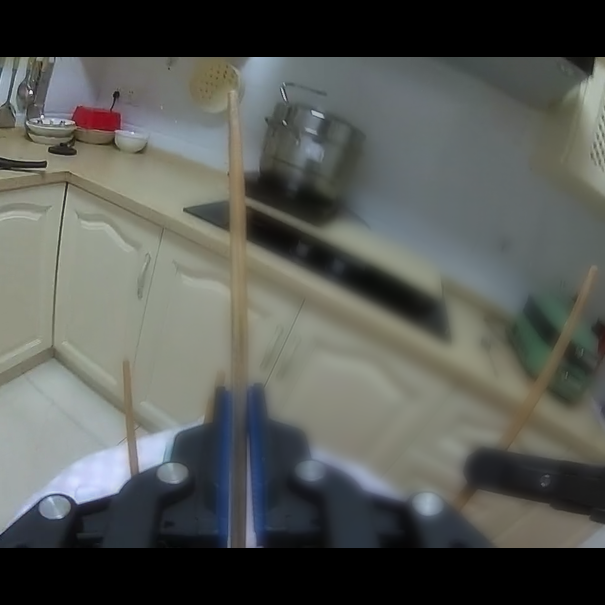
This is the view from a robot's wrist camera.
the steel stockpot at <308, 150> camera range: 0.93 m
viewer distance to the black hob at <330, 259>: 0.94 m
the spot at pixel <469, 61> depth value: 0.98 m
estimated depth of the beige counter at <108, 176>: 1.01 m
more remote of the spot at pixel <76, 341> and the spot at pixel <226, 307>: the spot at pixel <76, 341>
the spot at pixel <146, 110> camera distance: 1.42 m
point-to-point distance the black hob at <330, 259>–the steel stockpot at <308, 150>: 0.29 m
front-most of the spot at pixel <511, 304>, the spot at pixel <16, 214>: the spot at pixel <16, 214>
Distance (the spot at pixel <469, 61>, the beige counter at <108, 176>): 1.23 m
